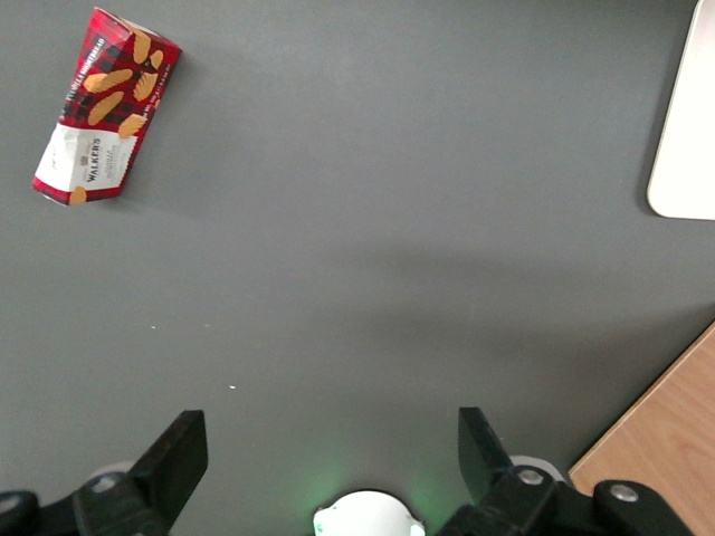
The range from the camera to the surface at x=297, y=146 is 55.4 centimetres.
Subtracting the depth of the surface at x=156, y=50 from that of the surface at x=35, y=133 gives 7.9 centimetres.
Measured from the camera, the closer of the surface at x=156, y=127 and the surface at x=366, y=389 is the surface at x=156, y=127.
